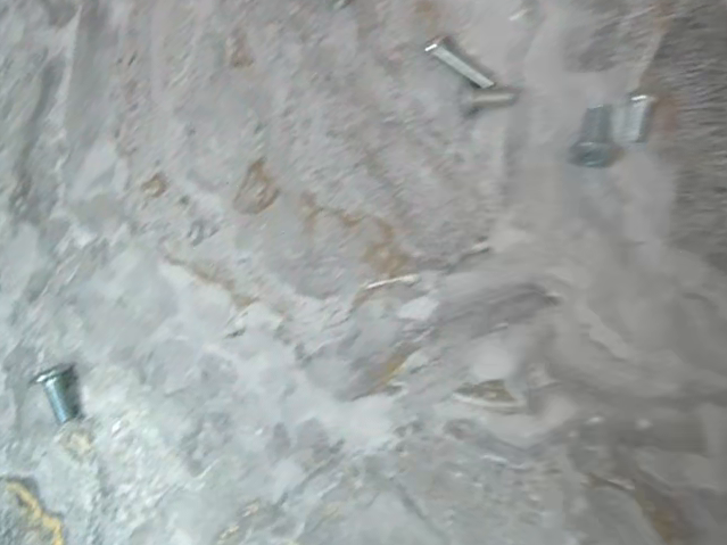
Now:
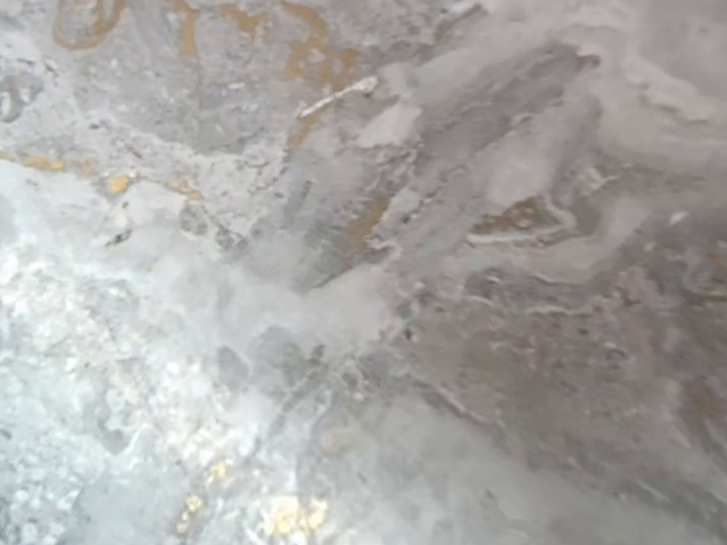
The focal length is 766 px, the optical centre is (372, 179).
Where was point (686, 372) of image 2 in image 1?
[584, 533]
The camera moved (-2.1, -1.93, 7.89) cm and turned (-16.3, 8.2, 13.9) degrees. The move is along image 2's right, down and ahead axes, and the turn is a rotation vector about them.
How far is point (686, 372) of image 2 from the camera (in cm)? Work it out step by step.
In image 1: (584, 533)
Lens distortion: small, but non-square pixels can throw off triangulation
Depth by eye ≈ 14.1 cm
